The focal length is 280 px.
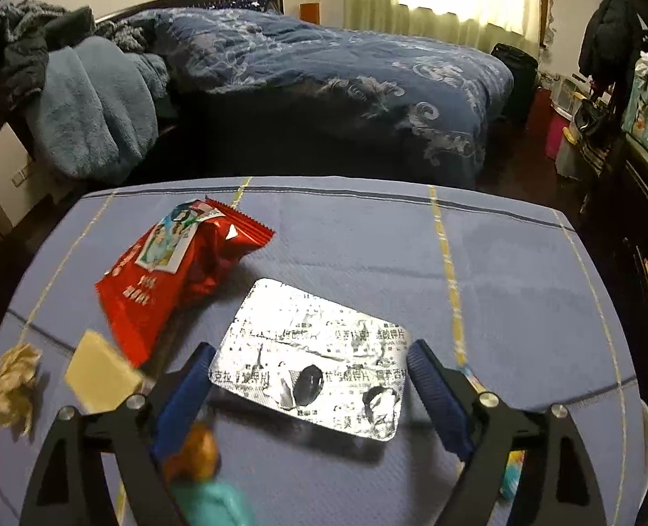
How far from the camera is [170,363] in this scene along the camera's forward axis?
122 millimetres

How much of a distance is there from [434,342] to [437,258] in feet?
0.200

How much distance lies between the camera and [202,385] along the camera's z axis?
93 millimetres

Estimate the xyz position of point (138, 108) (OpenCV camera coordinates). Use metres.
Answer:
(-0.374, -0.322, 0.403)

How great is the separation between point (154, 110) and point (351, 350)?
0.614m

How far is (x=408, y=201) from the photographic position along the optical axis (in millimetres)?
208

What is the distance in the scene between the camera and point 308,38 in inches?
21.17

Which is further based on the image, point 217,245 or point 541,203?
point 541,203

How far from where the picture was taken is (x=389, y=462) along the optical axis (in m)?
0.095

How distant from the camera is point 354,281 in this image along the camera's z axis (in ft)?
0.520

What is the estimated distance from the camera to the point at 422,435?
0.102 meters

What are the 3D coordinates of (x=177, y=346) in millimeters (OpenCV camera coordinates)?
(-79, 45, 129)

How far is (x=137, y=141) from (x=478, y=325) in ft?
2.017

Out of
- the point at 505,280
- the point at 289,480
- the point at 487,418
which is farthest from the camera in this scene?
the point at 505,280

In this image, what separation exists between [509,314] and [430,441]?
3.68 inches

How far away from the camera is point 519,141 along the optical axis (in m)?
1.624

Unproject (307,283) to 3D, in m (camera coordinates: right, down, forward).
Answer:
(-0.009, 0.012, 0.157)

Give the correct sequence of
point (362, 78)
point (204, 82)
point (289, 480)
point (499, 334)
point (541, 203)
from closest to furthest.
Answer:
point (289, 480) → point (499, 334) → point (362, 78) → point (204, 82) → point (541, 203)

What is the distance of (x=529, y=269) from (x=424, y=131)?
0.711 ft

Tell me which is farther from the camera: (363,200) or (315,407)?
(363,200)

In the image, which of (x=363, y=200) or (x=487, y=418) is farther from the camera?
(x=363, y=200)

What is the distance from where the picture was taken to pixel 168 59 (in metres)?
0.425

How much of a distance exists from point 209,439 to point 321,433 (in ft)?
0.160
